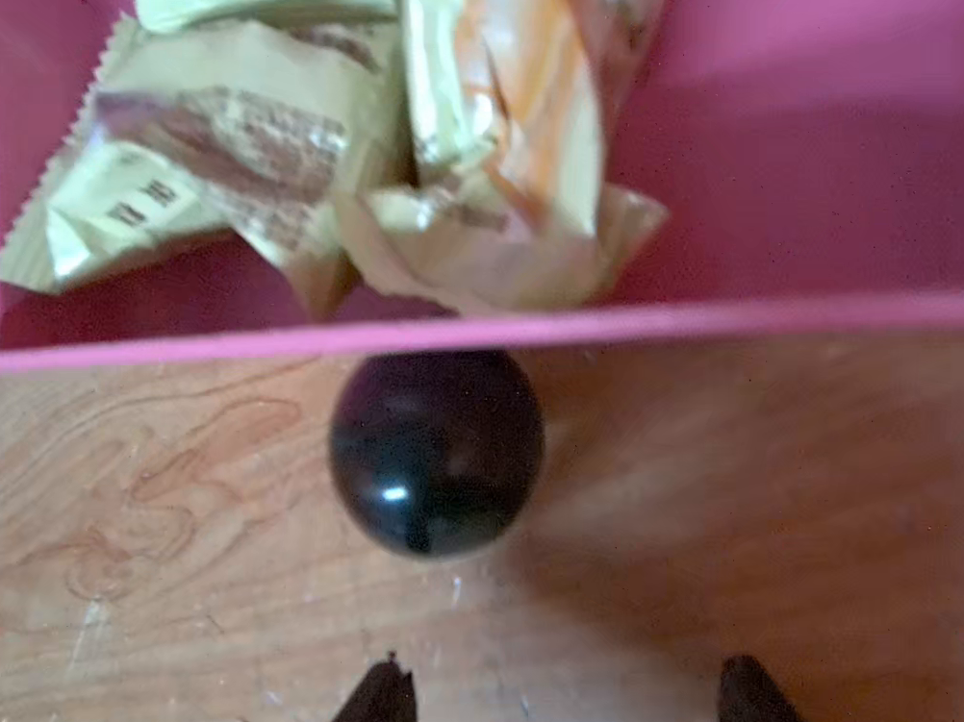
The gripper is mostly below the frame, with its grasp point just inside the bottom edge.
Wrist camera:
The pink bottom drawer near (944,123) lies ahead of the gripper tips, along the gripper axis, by 3.1 centimeters.
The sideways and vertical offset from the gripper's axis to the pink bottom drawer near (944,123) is 5.3 centimeters to the right and 7.1 centimeters up.
